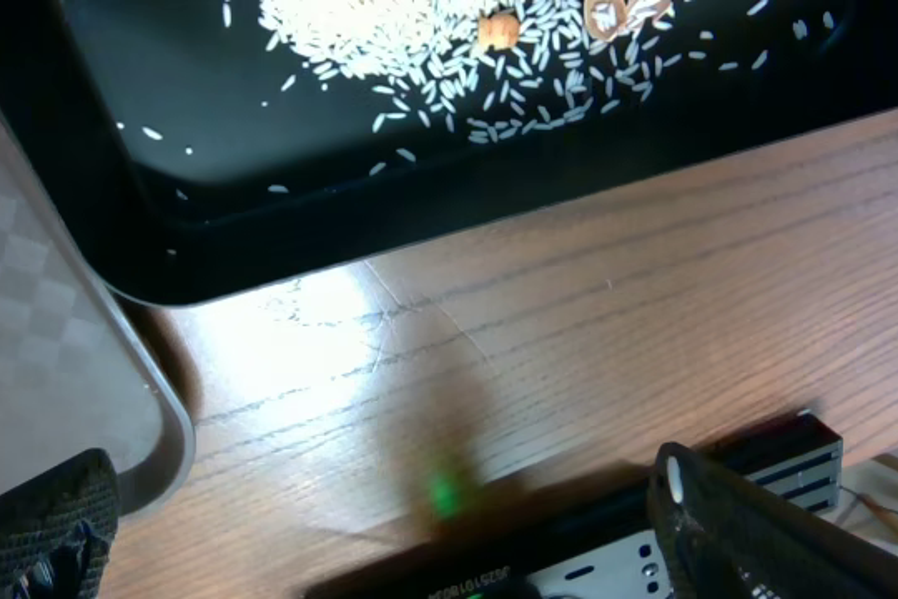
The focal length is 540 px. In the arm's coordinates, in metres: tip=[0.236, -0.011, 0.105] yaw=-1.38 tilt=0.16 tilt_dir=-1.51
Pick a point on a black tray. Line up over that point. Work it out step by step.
Black tray: pixel (183, 230)
Where the gripper would land: (324, 252)
Offset right in the image ≈ -0.049 m
Offset up in the image ≈ 0.011 m
Image right, in the arm's axes = (cos(yaw), sin(yaw)) = (cos(-1.38), sin(-1.38)) = (0.190, -0.982)
Image up, in the arm's axes = (-sin(yaw), cos(yaw)) = (0.982, 0.190)
Move = offset right · image right + offset up · image up = -0.049 · (0.190, -0.982) + 0.011 · (0.982, 0.190) = (0.001, 0.050) m
Target = tip + move = (0.236, -0.011) + (0.001, 0.050) = (0.237, 0.039) m
Distance to move = √(0.001² + 0.050²) = 0.050 m
Already lined up (within 0.02 m)? 0.050 ≥ 0.02, so no
